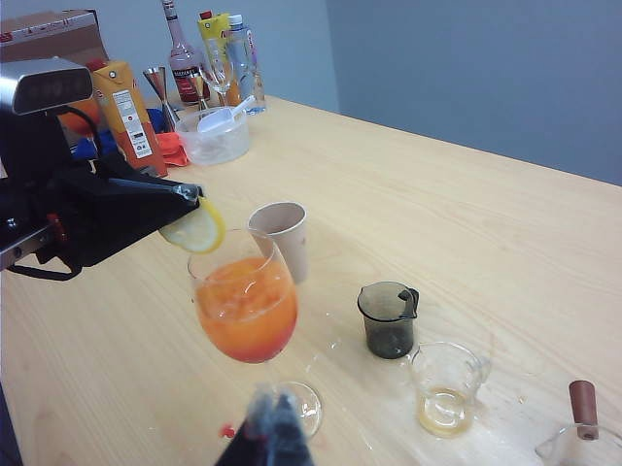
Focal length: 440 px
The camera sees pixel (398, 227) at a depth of 65.6 centimetres.
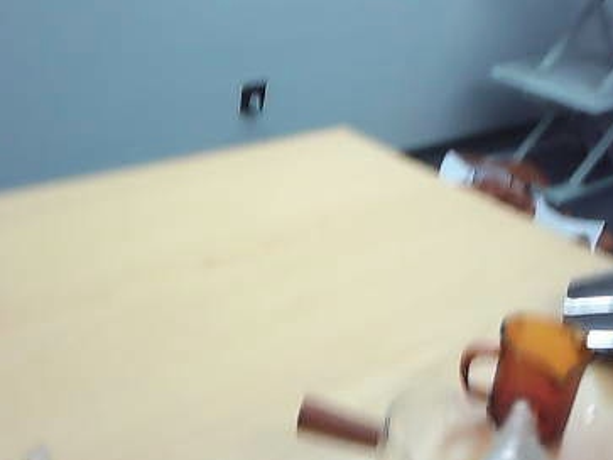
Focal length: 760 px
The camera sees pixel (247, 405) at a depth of 48.8 centimetres.
